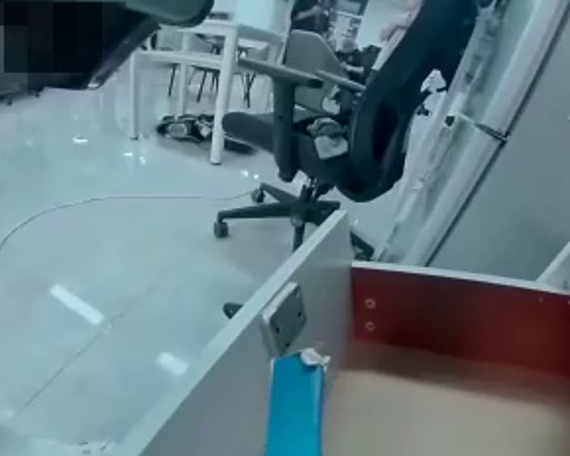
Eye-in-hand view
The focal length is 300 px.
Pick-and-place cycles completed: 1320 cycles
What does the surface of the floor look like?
The floor is smooth and shiny, with bright reflections of the lights on it.
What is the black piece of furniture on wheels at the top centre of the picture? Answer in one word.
Chair
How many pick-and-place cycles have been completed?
1320 pick-and-place cycles have been completed.
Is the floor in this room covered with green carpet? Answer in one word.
No
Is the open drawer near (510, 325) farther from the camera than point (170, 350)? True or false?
False.
